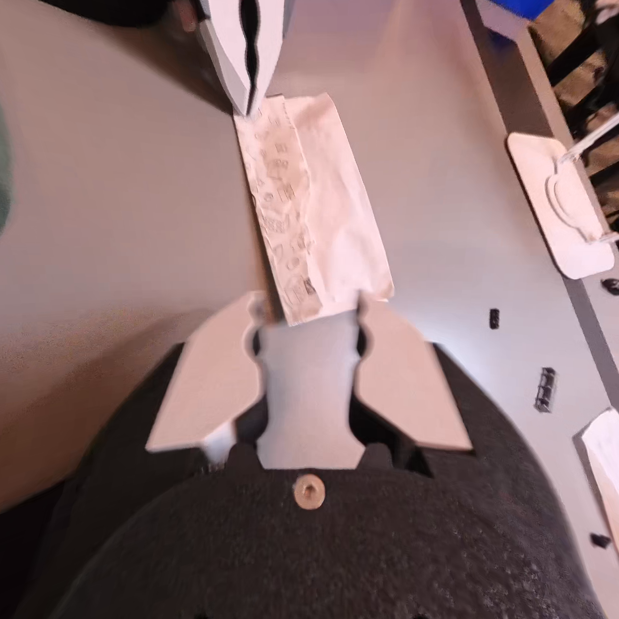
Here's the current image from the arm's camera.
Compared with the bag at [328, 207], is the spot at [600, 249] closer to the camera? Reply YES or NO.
NO
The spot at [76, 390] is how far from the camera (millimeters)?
That's 141 mm.
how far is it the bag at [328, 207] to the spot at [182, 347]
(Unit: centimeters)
They're about 15.3 cm apart.
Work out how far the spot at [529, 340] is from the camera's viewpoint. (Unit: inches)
The camera is 11.5 in from the spot at [529, 340].
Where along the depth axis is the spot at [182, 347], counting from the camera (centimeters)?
About 9.0 cm.
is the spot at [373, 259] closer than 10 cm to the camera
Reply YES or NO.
NO
